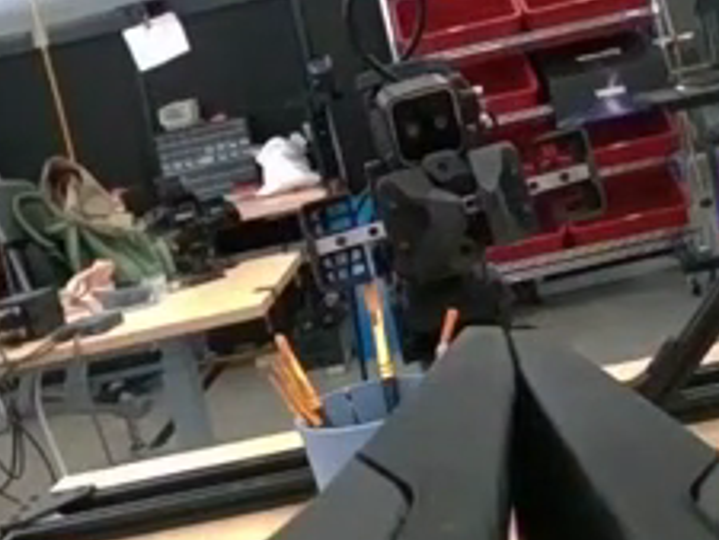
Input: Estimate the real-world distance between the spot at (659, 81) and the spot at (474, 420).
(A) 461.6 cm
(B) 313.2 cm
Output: A
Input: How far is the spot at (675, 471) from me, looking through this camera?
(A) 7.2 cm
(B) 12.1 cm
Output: A
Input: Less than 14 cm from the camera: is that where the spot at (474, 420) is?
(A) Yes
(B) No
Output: A
